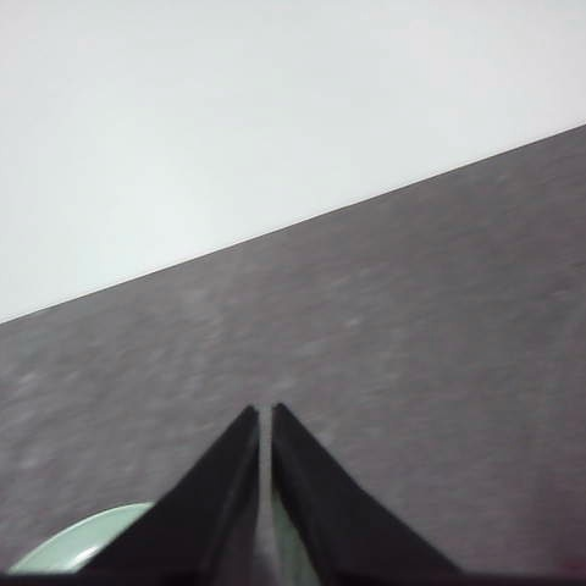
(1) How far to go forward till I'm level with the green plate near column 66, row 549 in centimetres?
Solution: 18 centimeters
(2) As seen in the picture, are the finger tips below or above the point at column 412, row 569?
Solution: above
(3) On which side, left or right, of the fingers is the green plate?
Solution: left
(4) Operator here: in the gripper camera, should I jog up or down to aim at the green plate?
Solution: down
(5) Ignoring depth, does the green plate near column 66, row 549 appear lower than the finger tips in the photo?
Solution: yes
